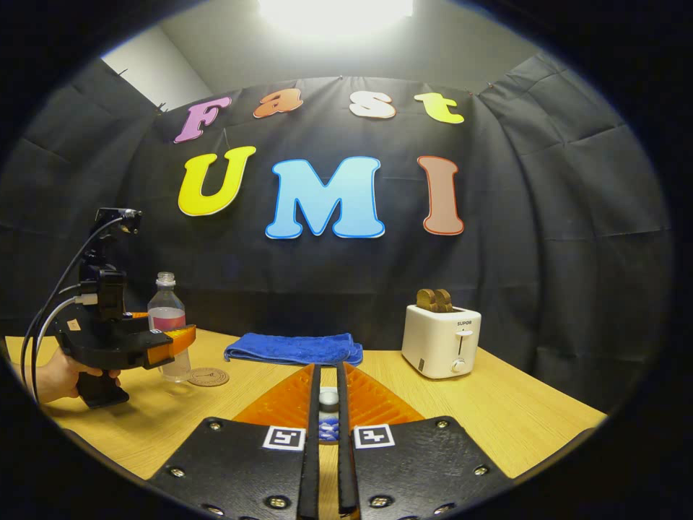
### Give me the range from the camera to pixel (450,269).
26.0 inches

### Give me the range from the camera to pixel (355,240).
26.0 inches

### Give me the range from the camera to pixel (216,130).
27.7 inches

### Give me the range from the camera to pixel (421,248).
26.1 inches

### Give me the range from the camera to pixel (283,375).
17.2 inches

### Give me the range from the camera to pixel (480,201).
26.9 inches

